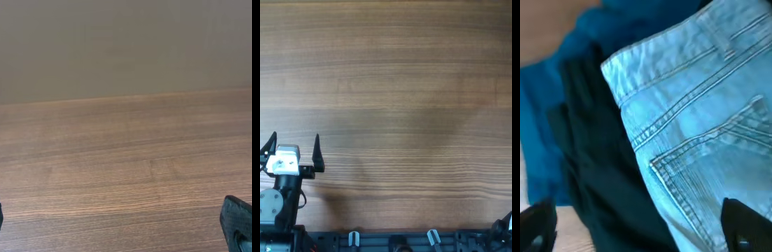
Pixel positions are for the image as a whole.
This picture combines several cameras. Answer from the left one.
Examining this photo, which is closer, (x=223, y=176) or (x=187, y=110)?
(x=223, y=176)

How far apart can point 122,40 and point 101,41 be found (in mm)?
52

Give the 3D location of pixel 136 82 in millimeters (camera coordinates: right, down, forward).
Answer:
(28, -116, 603)

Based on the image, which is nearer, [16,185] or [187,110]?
[16,185]

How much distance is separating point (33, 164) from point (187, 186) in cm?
25.2

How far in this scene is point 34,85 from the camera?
1.872 feet

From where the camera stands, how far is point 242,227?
8.2 cm

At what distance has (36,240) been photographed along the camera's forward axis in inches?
10.28

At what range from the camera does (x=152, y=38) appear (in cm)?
54.6

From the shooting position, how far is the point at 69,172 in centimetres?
36.1

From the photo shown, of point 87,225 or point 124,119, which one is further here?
point 124,119

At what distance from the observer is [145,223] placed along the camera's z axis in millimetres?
281

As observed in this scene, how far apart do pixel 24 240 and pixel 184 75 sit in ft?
1.70

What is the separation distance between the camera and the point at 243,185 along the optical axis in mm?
330

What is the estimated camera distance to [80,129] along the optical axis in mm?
473

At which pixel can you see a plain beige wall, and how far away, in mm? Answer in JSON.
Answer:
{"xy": [98, 42], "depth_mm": 534}

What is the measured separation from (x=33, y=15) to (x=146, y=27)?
0.837 ft

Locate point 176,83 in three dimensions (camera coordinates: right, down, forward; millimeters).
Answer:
(135, -114, 619)
